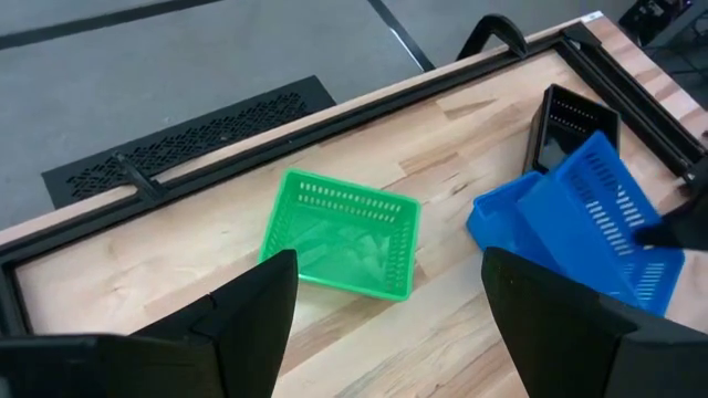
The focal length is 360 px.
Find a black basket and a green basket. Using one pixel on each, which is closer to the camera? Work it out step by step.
Black basket: pixel (569, 117), depth: about 55.6 cm
Green basket: pixel (347, 222), depth: about 44.2 cm
Compare the depths: 44.2 < 55.6
Closer: green basket
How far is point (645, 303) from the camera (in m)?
0.353
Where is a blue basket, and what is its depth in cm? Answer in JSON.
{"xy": [591, 200], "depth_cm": 40.0}
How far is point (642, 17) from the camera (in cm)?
223.1
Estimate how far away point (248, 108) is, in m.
0.783
